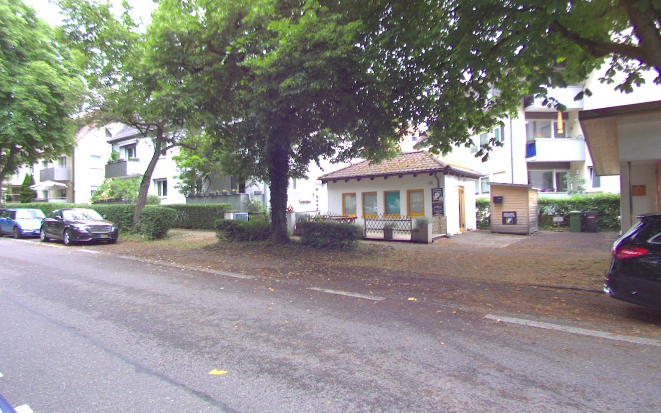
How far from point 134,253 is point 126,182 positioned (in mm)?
17036

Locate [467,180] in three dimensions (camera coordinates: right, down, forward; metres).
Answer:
(6.12, -1.16, 18.48)

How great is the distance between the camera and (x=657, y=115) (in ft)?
36.3

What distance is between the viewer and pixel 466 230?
63.5 feet

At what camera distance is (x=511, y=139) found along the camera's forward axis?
75.3 ft

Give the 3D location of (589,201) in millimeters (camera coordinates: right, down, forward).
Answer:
(11514, -220, 18651)

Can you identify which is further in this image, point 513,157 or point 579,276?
point 513,157

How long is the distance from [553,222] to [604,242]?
5.79 m

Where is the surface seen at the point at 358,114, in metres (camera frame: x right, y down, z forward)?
(0.93, -2.93, 13.39)

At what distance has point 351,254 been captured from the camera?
11.1 metres

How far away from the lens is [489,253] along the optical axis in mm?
12108

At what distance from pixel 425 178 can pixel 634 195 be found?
24.4ft

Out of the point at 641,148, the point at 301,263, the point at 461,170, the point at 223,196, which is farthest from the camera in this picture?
the point at 223,196

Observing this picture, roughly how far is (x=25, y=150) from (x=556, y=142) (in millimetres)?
36707

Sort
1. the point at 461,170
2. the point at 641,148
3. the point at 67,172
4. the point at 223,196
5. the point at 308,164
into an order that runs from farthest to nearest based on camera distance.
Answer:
the point at 67,172
the point at 223,196
the point at 461,170
the point at 308,164
the point at 641,148

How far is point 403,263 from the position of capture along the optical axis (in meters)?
10.5

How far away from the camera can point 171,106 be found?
1109cm

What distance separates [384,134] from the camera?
44.3 ft

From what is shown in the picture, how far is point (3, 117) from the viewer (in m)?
25.5

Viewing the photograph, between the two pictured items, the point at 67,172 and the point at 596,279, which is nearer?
the point at 596,279

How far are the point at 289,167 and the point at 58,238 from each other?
11.2m

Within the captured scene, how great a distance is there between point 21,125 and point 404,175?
24261 millimetres

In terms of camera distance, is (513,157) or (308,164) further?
(513,157)
